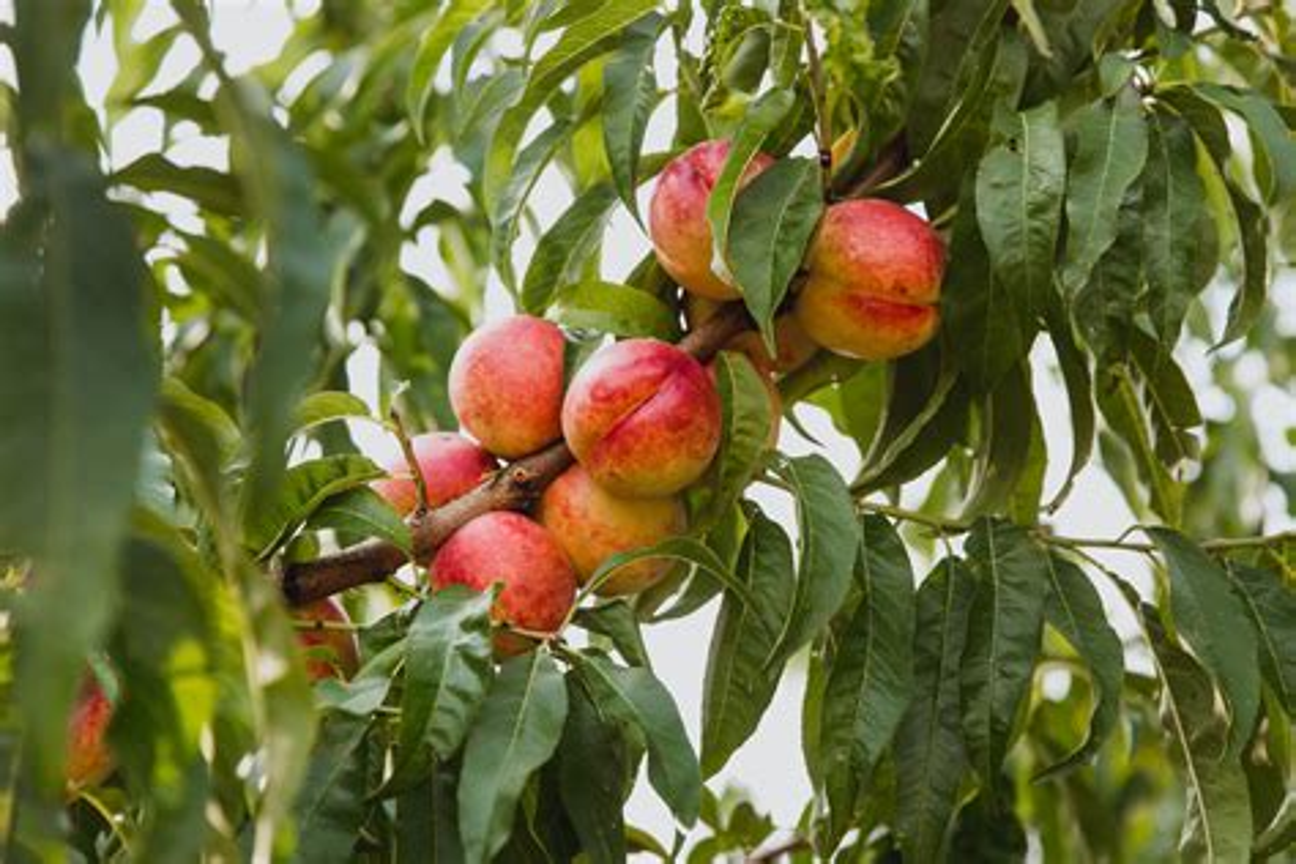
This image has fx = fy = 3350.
In this picture, how far from the camera is the green leaf at x=868, y=673?
Around 1.40 m.
i need the depth for the ripe peach at x=643, y=419
Around 1.41 m.
Estimate the distance from the camera to the surface at x=460, y=611.
Around 1.32 m.
Tell me the distance between the drooping leaf at x=999, y=638 and the ripe peach at x=643, y=419.
Around 0.18 m.
